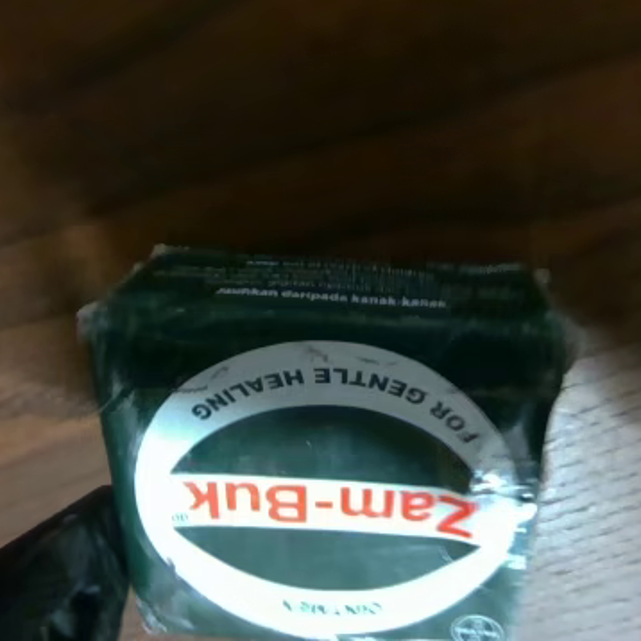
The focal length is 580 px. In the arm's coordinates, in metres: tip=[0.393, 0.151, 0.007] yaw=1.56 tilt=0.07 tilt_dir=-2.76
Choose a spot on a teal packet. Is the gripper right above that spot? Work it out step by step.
Teal packet: pixel (328, 389)
Spot straight below the gripper: (387, 529)
Offset right in the image ≈ -0.007 m
Offset up in the image ≈ 0.030 m
Image right, in the arm's axes = (cos(yaw), sin(yaw)) = (cos(1.56), sin(1.56)) = (0.011, 1.000)
Image up, in the arm's axes = (-sin(yaw), cos(yaw)) = (-1.000, 0.011)
Move = offset right * image right + offset up * image up = -0.007 * (0.011, 1.000) + 0.030 * (-1.000, 0.011) = (-0.030, -0.007) m
Target = tip + move = (0.393, 0.151) + (-0.030, -0.007) = (0.363, 0.144) m
Length of the move = sqrt((-0.030)^2 + (-0.007)^2) = 0.031 m
Lined up (within 0.02 m)? 0.031 >= 0.02, so no
